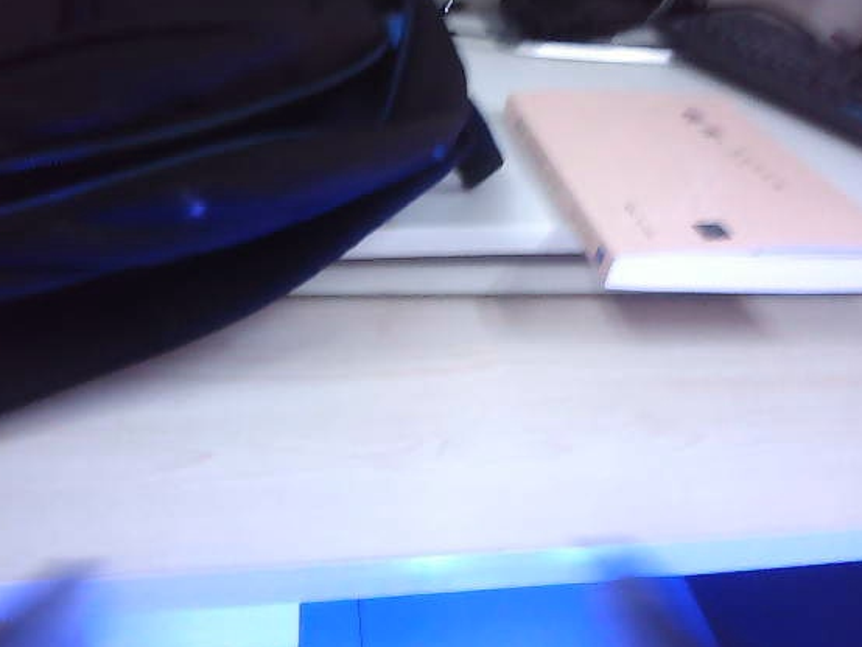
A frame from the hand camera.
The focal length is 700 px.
From the jaws, how far left or right is the backpack at [136, 112]?
=> 86mm to the left
